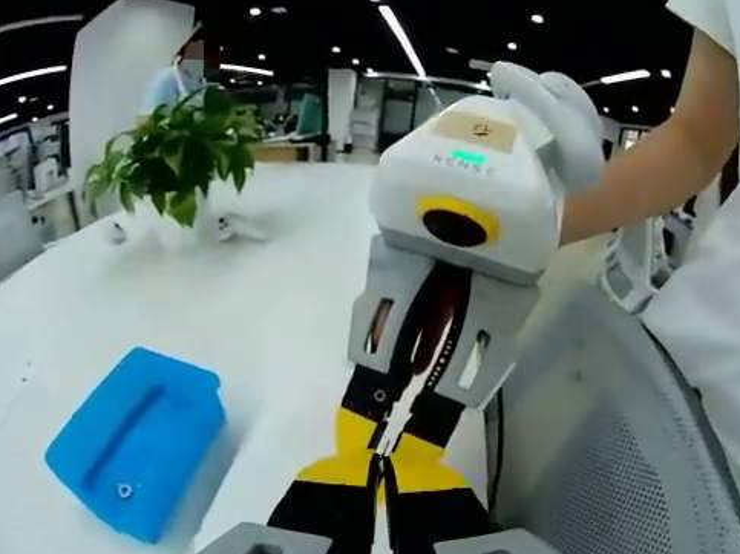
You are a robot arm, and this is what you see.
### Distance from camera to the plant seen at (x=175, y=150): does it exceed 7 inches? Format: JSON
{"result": true}

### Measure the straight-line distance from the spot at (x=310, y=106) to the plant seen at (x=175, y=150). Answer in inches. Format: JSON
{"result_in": 46.8}

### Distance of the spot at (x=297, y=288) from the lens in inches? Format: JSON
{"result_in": 19.2}

